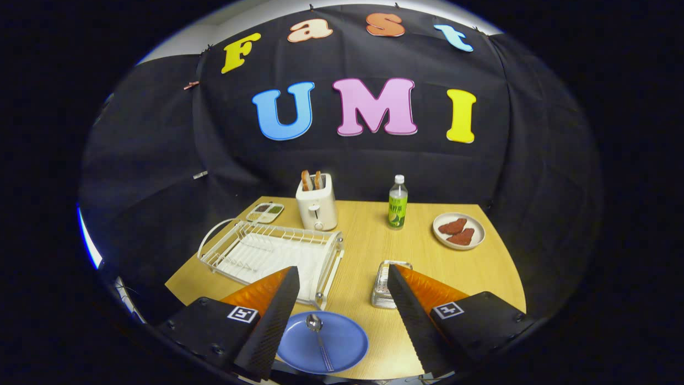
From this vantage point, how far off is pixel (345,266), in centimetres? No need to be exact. Maybe 46 cm.
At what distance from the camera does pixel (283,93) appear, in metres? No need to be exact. It's 0.68 m away.
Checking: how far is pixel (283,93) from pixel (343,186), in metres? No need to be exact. That's roughly 0.59 m.
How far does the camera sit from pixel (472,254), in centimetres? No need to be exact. Pixel (472,254) sits about 42 cm away.
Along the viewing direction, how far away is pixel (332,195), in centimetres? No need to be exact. The depth is 62 cm.
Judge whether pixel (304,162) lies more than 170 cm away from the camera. No.
